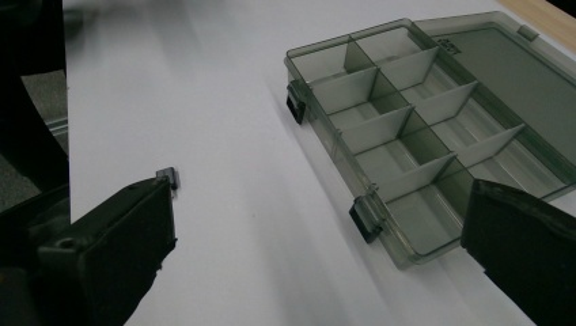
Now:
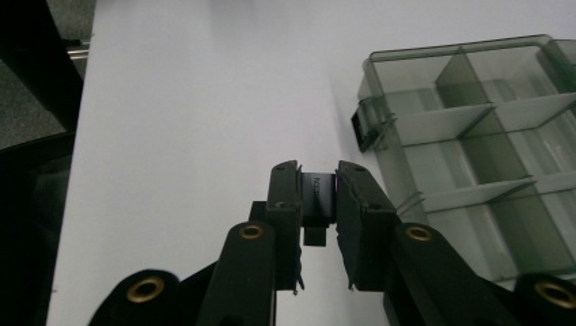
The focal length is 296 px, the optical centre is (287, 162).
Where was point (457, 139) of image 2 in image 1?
[368, 101]
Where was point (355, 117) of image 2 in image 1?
[288, 100]
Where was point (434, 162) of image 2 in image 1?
[355, 120]
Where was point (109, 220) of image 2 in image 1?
hidden
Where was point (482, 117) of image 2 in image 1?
[375, 78]
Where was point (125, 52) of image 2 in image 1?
[99, 95]
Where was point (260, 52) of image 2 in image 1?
[208, 74]
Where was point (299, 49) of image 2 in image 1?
[239, 66]
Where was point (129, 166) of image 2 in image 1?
[119, 175]
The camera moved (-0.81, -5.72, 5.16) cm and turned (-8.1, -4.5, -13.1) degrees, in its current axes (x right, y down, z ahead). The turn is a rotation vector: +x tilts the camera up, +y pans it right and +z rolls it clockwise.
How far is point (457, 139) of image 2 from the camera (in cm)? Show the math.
Match in image 1: (368, 101)
Lens distortion: small
With the camera's turn undone = (368, 101) rotated by (8.1, 4.5, 13.1) degrees = (414, 78)
Shift in y = 78 - 139 = -61 px
Pixels from centre = 78 - 162 = -84 px
Depth = (focal length * move down - pixels from centre * move ahead) / shift = (296 * (-5.72) - (-84) * 5.16) / (-61) = (-1693.12 - (-433.44)) / (-61) = -1259.68 / (-61) = 20.7 cm
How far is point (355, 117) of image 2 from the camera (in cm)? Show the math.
Match in image 1: (288, 100)
Lens distortion: small
With the camera's turn undone = (288, 100) rotated by (8.1, 4.5, 13.1) degrees = (331, 59)
Shift in y = 59 - 117 = -58 px
Pixels from centre = 59 - 162 = -103 px
Depth = (focal length * move down - pixels from centre * move ahead) / shift = (296 * (-5.72) - (-103) * 5.16) / (-58) = (-1693.12 - (-531.48)) / (-58) = -1161.64 / (-58) = 20.0 cm
